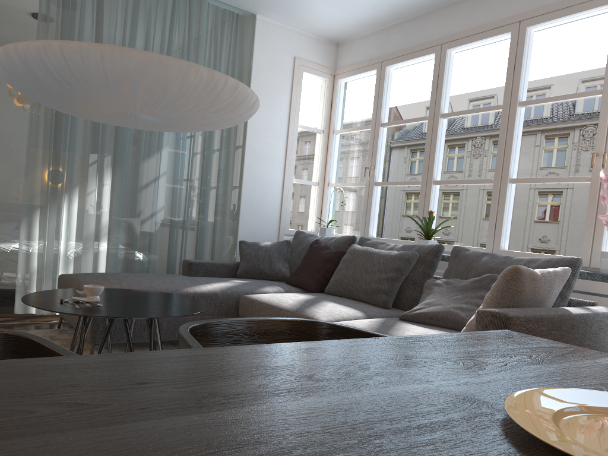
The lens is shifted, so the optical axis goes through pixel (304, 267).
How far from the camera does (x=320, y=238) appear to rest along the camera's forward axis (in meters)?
4.46

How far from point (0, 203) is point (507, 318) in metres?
3.51

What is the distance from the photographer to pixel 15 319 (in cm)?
390

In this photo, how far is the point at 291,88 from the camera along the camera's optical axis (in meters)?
5.06

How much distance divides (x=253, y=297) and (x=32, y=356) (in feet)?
8.72

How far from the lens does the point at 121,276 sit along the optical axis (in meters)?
3.71

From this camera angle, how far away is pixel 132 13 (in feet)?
13.6

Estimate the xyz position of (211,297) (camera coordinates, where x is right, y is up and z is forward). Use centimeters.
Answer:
(-63, -20, 355)

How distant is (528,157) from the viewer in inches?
2293

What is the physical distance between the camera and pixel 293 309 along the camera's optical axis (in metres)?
3.18

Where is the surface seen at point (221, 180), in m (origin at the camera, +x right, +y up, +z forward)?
(-0.75, 0.79, 4.74)

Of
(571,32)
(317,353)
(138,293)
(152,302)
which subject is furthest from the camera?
(571,32)

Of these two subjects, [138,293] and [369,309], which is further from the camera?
[369,309]

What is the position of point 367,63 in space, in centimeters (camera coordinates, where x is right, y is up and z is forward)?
(60, 191, 491)

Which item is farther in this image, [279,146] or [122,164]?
[279,146]

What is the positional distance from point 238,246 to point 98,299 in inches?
88.6

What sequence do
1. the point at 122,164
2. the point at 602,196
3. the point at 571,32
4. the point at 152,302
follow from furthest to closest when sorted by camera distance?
1. the point at 571,32
2. the point at 122,164
3. the point at 602,196
4. the point at 152,302

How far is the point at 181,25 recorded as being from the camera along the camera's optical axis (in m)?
4.38

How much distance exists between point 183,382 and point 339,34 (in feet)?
16.4

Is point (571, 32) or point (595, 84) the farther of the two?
point (595, 84)

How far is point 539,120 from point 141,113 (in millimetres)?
62384

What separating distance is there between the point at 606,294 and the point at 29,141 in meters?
3.91

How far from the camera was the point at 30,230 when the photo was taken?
3897mm
